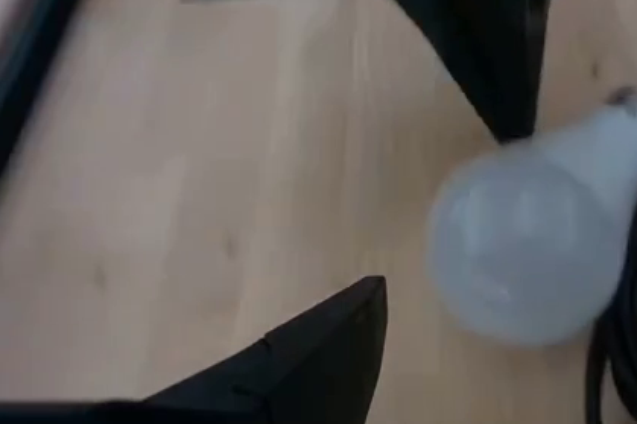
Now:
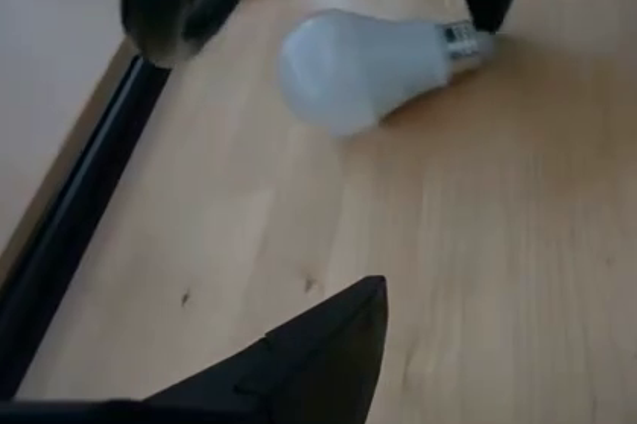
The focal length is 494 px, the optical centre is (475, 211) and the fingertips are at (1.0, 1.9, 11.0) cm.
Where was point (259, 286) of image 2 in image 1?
[179, 262]
